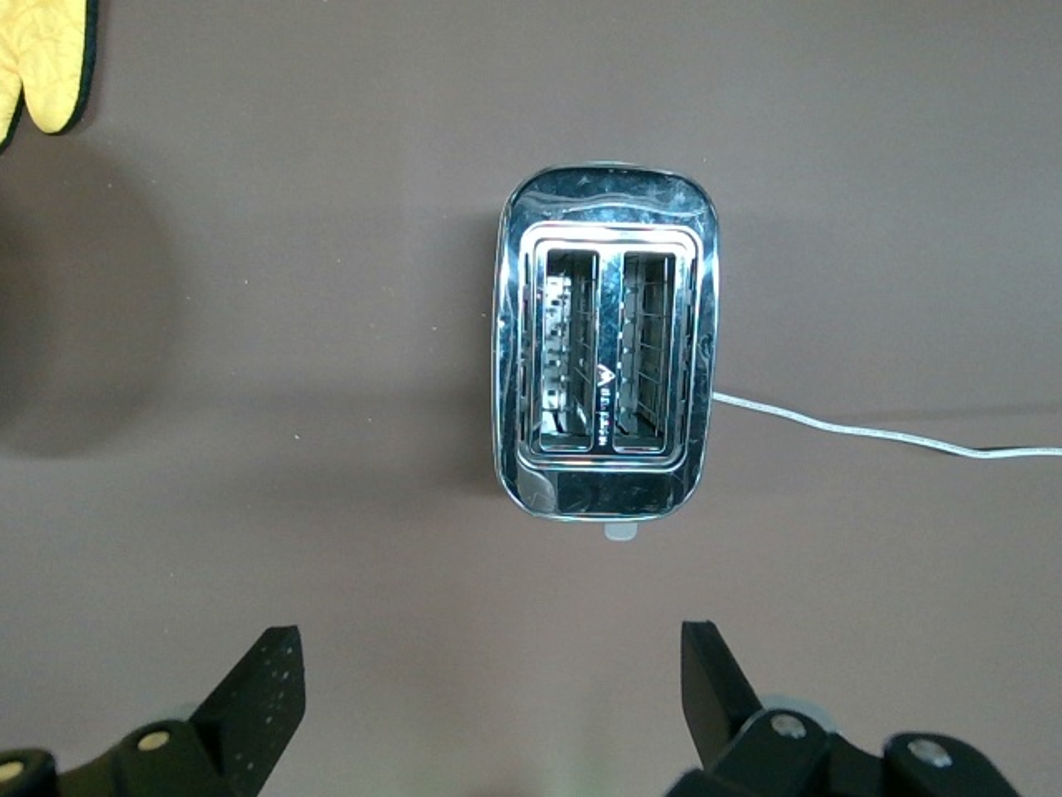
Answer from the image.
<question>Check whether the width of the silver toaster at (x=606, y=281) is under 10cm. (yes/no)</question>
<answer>No</answer>
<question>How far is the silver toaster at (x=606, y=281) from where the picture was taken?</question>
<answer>Its depth is about 43.9cm.</answer>
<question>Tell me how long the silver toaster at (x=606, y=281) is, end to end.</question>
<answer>I make the silver toaster at (x=606, y=281) about 24.6cm.</answer>
